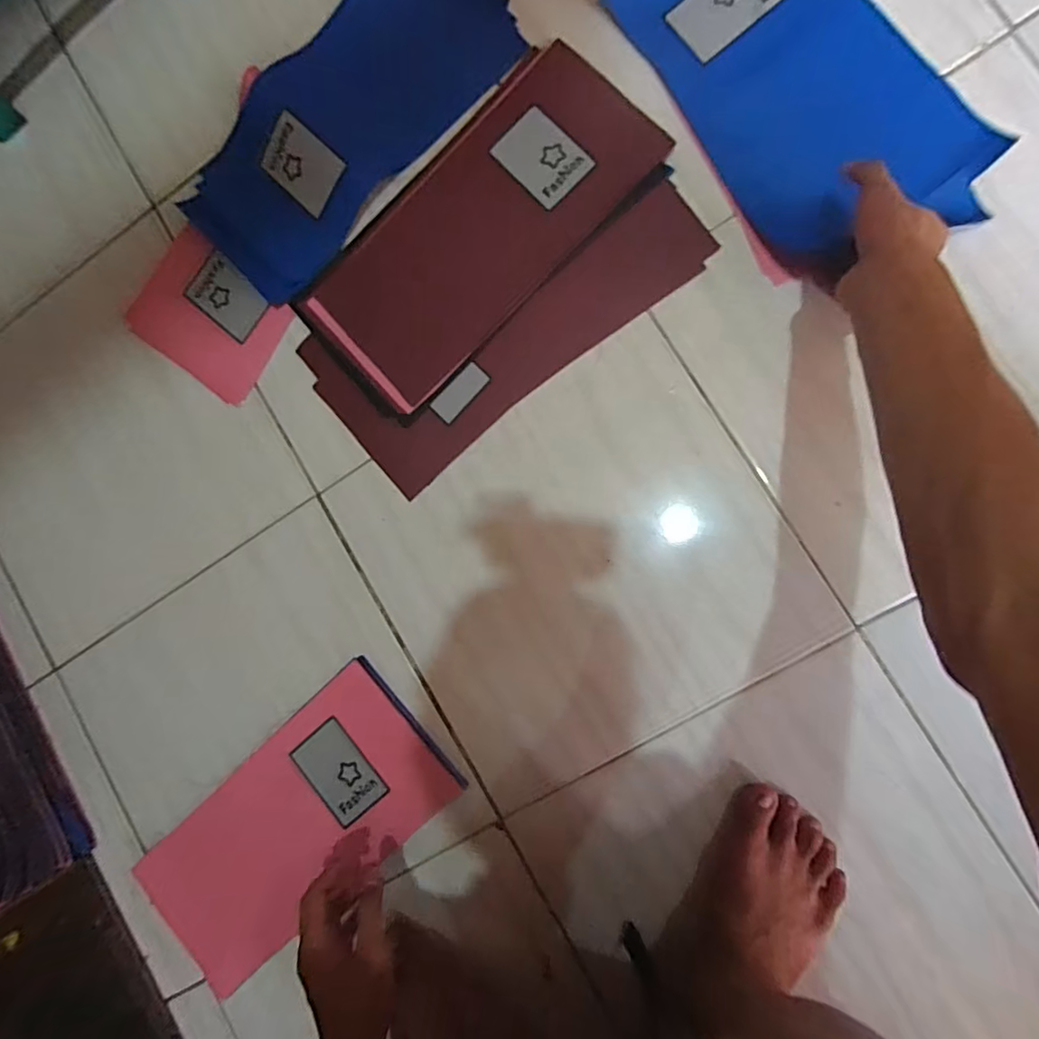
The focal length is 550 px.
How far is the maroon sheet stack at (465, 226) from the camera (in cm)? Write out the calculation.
Edge pixels: (619, 91), (350, 363)
Actual size ~ 39.6 cm
Size in pixels = sqrt((619 - 350)**2 + (363 - 91)**2) = 383 px
Distance = focal length * actual size / size in pixels = 550 * 39.6 / 383 = 56.9 cm
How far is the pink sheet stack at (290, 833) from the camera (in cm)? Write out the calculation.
Edge pixels: (172, 932), (415, 719)
Actual size ~ 34.8 cm
Size in pixels = sqrt((415 - 172)**2 + (932 - 719)**2) = 323 px
Distance = focal length * actual size / size in pixels = 550 * 34.8 / 323 = 59.3 cm
